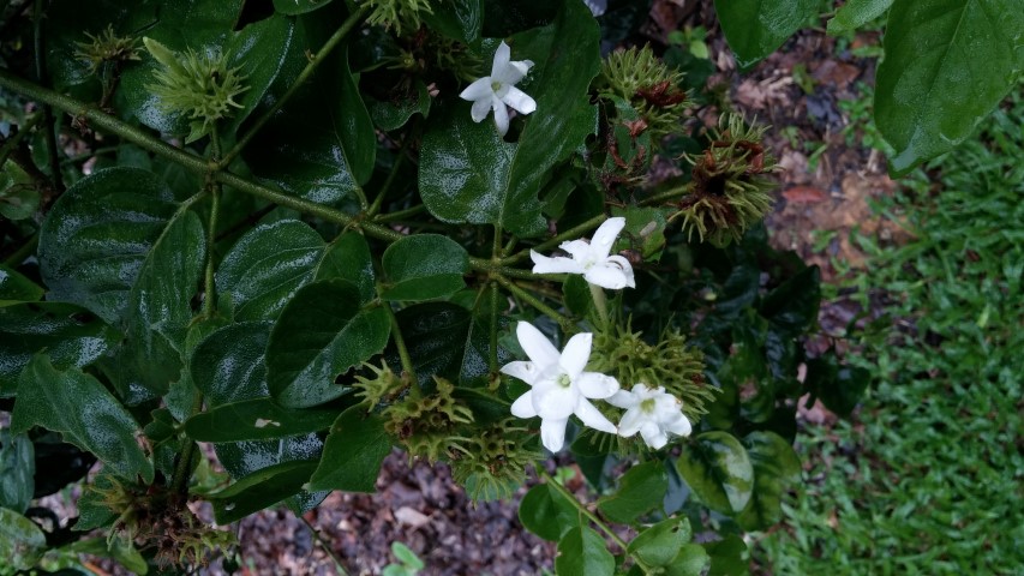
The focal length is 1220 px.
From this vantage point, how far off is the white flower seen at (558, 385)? 35.3 centimetres.
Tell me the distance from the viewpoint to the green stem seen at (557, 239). 38.8 centimetres.
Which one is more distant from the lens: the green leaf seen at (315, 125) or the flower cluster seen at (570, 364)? The green leaf.
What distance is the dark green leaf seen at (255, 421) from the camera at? 36.9 centimetres.
